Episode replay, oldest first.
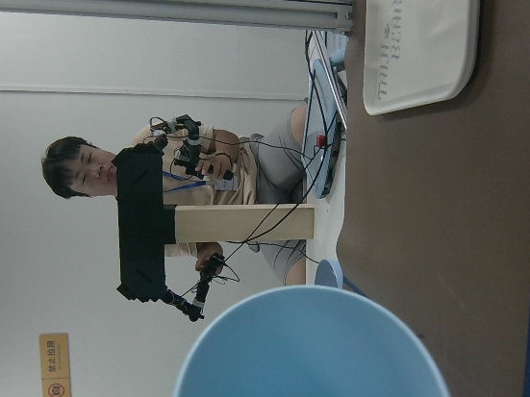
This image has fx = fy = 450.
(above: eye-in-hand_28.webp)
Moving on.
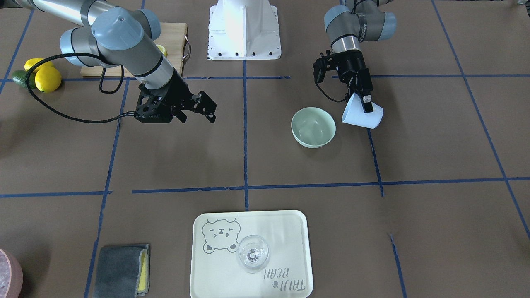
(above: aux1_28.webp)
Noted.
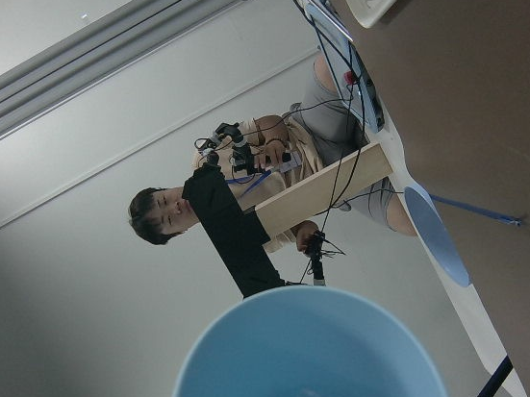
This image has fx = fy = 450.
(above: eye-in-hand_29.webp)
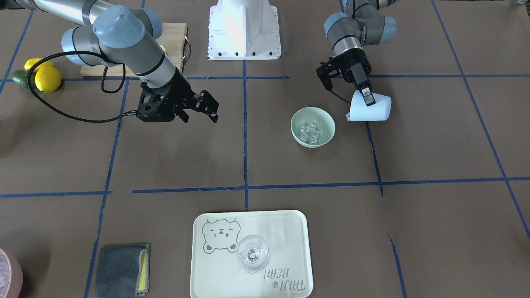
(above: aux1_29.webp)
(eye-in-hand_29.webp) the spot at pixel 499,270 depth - 20.9 in.
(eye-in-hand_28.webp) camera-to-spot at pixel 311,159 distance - 45.9 in.
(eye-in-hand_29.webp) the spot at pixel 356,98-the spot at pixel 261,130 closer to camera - The spot at pixel 356,98.
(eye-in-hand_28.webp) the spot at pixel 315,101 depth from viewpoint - 44.3 in.
